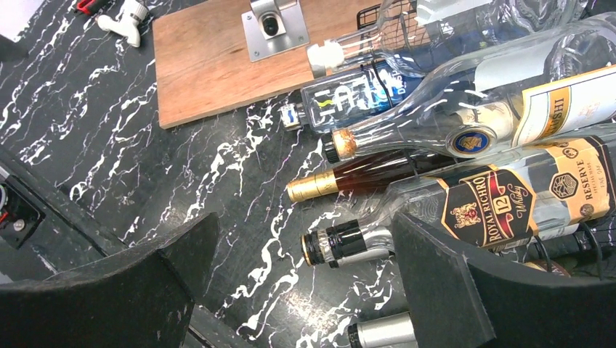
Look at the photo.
Gust hitting the whisky bottle at (522, 90) on its centre-facing side: would it move right or left in the photo? right
To guide a person at the camera from the black cap at (330, 151) to the whisky bottle at (522, 90), do I say go left or right? right
